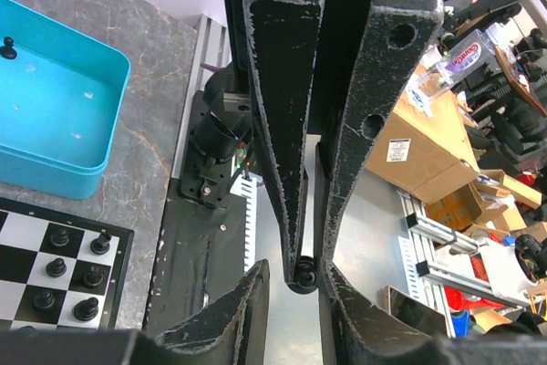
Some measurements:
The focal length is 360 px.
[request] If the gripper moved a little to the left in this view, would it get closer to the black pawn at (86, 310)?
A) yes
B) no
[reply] A) yes
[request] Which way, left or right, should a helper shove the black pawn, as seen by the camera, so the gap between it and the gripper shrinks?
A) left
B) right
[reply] B) right
